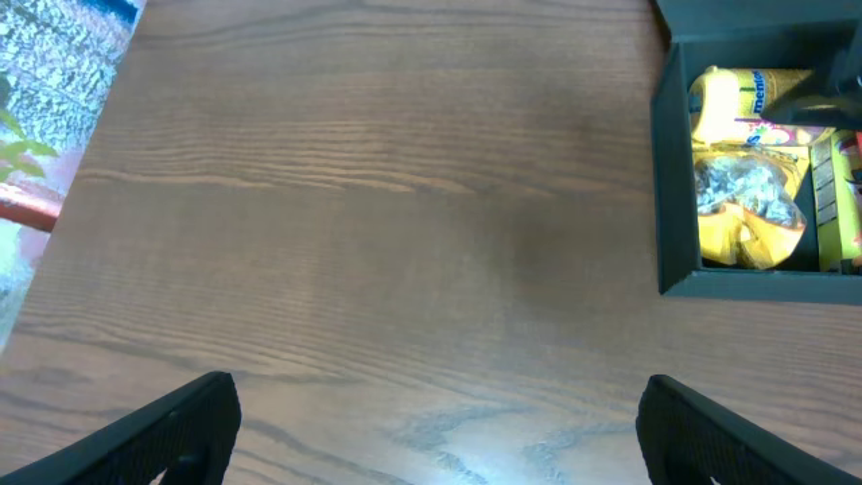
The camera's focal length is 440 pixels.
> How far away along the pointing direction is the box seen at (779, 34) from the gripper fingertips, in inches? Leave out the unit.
10.9
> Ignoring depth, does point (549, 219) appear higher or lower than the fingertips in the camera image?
higher
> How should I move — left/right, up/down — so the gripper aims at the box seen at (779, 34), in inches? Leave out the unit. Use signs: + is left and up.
[-9.8, +2.7]
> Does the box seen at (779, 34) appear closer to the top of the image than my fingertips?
yes
